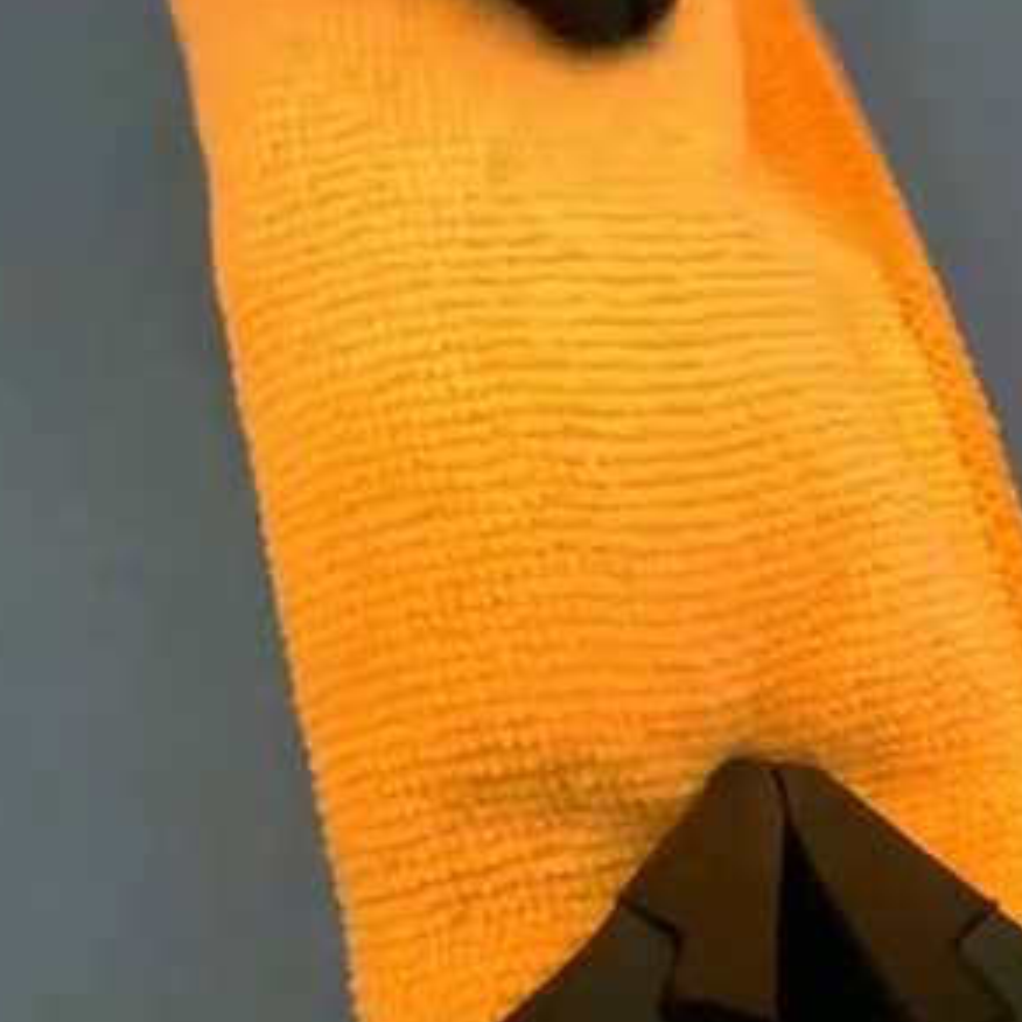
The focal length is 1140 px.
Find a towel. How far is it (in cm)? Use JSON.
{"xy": [652, 547], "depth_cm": 9.9}
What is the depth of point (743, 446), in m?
0.102
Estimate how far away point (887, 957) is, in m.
0.068
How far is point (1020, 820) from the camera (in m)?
0.103
